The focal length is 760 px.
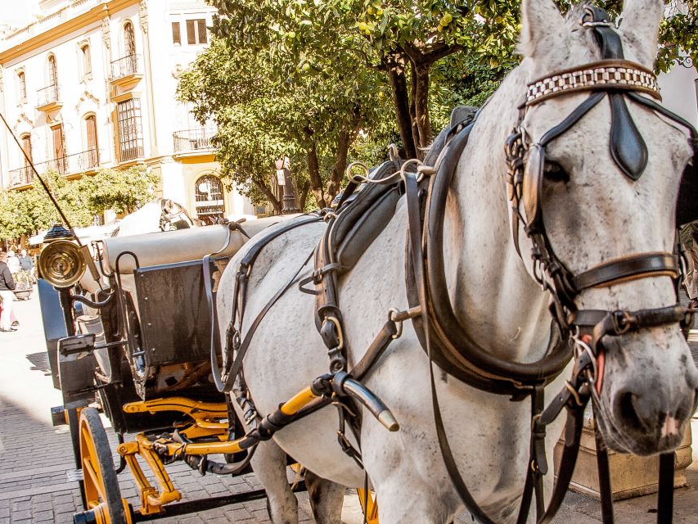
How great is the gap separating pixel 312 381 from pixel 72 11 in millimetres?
46432

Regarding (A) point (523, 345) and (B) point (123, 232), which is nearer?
(A) point (523, 345)

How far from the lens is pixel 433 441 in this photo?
2.01 m

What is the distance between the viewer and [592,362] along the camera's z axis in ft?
4.78

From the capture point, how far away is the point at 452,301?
6.54 feet

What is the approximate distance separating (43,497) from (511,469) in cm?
473

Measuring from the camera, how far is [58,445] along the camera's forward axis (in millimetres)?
7493

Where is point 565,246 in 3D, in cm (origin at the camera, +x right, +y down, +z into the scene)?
(43, -3, 152)

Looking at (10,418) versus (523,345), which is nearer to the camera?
(523,345)

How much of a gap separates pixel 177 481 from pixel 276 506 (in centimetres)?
286

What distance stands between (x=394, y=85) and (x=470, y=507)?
6.73 meters

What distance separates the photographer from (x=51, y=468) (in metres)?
6.56

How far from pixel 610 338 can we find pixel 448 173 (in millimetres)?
743

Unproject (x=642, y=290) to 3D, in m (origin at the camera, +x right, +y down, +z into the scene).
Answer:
(0.55, 0.05, 1.41)

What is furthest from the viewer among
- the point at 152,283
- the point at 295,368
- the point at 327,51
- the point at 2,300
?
the point at 2,300

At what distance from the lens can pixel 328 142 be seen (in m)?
16.6

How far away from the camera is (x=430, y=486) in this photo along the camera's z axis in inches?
79.5

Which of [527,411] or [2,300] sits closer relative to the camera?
[527,411]

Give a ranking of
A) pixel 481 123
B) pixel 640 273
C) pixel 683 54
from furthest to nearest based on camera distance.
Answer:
pixel 683 54 → pixel 481 123 → pixel 640 273

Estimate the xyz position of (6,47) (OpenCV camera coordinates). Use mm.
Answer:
(-21616, -13577, 48397)

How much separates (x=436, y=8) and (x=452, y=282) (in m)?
4.66

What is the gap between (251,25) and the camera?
7.78 meters

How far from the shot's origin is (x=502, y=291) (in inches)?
74.5
